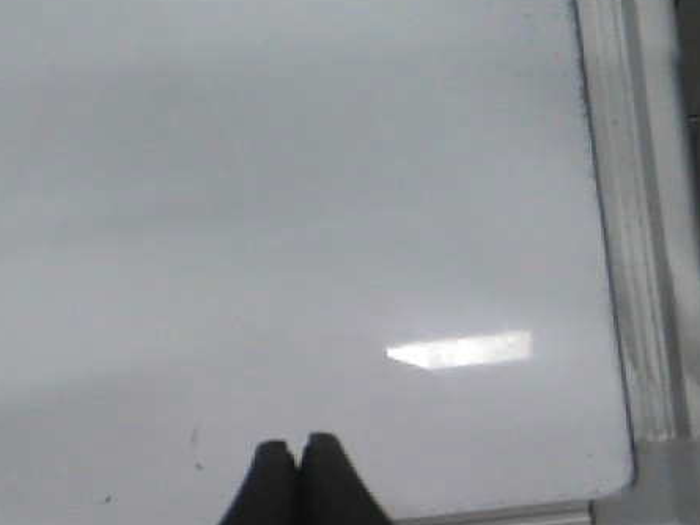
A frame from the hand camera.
Prompt: Does the camera see the spot at (521,279) from a shorter distance than the spot at (340,472)? (yes/no)
Response: no

Prompt: Please report the distance between the lens and the spot at (331,189). Use centimetres. Reply in plain English.
Response: About 17.9 centimeters from the camera.

Prompt: What's the distance to the spot at (645,415) from the camera position, in centimetres? Reply in plain English.
Response: Roughly 17.6 centimeters from the viewpoint.

Prompt: Estimate, in the real 3D scene, the distance from the spot at (625,437) to the spot at (118,472). Use centimetres. Reply in plain English.
Response: It's about 11.6 centimeters.

Prompt: From where this photo was taken, how far away is the spot at (653,13), in centimetres? Reply in plain English.
Response: Maybe 17.7 centimeters.

Prompt: Is the camera more than 7.1 centimeters away from the spot at (118,472)? (yes/no)
Response: yes

Prompt: Say how far the spot at (340,472) is from the spot at (653,13). Use centimetres. Reply in plain English.
Response: My estimate is 13.2 centimeters.

Prompt: Could you work out the distance between the spot at (645,415) and the spot at (331,189), in centimetres? Reply in plain English.
Response: I get 8.6 centimeters.

